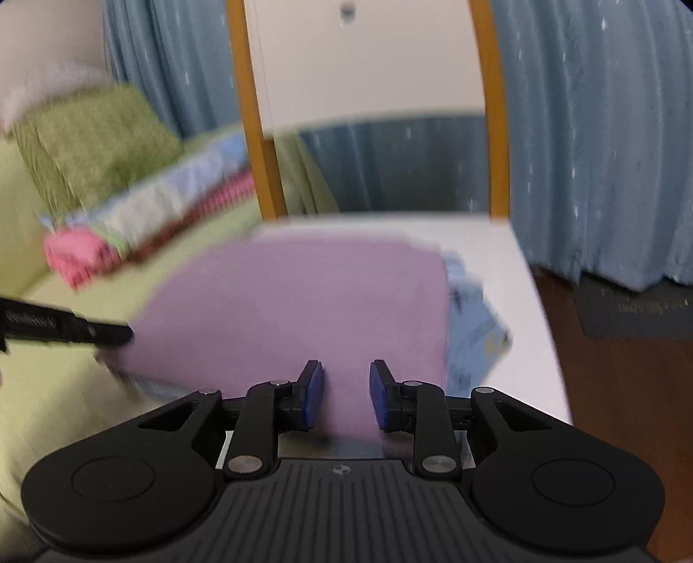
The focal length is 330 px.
camera range to the point at (x=179, y=256) - 507 millimetres
closest to lens, the point at (x=422, y=172) or the point at (x=519, y=333) - the point at (x=519, y=333)
camera-to-point at (x=348, y=44) distance - 363 millimetres
camera range to the point at (x=629, y=294) - 779 millimetres
measured depth of the point at (x=494, y=419) - 70 millimetres
